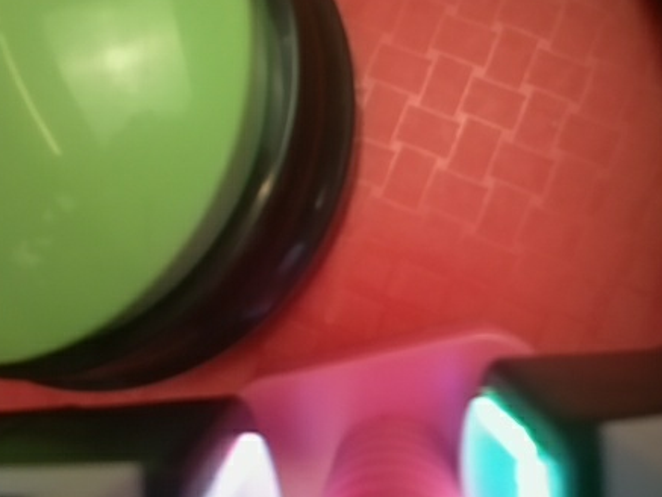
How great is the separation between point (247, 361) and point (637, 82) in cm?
8.0

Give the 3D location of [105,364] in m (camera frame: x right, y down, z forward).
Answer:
(-0.032, 0.016, 0.072)

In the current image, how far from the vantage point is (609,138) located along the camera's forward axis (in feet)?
0.26

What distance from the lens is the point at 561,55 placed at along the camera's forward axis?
0.260 ft

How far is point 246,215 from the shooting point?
0.06 meters

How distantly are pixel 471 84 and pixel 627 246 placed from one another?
37mm

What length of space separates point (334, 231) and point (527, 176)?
3.3 centimetres

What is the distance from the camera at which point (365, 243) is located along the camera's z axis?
8.3 cm

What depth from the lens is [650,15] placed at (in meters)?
0.08

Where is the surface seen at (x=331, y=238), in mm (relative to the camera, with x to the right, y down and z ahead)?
(0, -2, 84)

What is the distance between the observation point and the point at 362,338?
8.3cm

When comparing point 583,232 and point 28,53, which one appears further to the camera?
point 583,232

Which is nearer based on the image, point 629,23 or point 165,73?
point 165,73

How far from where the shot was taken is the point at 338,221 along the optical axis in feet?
0.28

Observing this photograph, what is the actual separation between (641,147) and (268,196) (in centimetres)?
6.1

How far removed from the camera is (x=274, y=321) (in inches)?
3.36

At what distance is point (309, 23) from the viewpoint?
67mm

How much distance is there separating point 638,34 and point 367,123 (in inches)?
1.87

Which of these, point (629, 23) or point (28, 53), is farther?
point (629, 23)

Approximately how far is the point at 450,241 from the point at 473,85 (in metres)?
0.03

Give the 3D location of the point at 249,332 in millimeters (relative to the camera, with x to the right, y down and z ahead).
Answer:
(-14, 14, 86)
